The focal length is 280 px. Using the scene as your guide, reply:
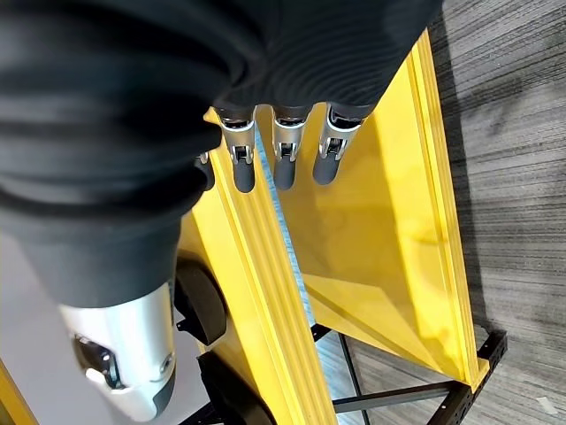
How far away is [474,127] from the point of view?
47.4 cm

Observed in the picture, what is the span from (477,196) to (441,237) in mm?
164

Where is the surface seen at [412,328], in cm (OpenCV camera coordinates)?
(27.2, 19.3, 53.3)

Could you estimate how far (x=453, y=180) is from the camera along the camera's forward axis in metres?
0.529

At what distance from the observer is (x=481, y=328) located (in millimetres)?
597

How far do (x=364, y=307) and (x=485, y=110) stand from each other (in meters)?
0.429

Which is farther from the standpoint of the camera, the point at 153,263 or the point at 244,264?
the point at 244,264

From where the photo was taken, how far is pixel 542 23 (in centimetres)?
36.5

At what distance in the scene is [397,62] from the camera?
0.079m

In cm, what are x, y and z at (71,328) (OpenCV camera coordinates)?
(-4.7, 2.4, 6.6)

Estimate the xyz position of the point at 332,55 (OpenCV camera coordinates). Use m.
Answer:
(0.016, -0.043, 0.070)

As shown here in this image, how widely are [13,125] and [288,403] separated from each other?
298 millimetres

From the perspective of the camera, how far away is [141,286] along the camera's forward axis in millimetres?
63

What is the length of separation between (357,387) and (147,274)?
3.900ft

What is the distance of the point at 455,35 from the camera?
447 mm

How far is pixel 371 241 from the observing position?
53.5 cm

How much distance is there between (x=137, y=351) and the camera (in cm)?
7.0

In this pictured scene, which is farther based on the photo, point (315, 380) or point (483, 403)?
point (483, 403)

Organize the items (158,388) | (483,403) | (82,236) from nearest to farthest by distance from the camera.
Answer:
(82,236) → (158,388) → (483,403)

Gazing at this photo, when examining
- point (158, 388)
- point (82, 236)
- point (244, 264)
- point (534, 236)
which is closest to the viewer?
point (82, 236)

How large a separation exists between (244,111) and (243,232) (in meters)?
0.122

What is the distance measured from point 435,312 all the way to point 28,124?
56.5 cm

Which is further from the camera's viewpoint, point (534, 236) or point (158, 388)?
point (534, 236)
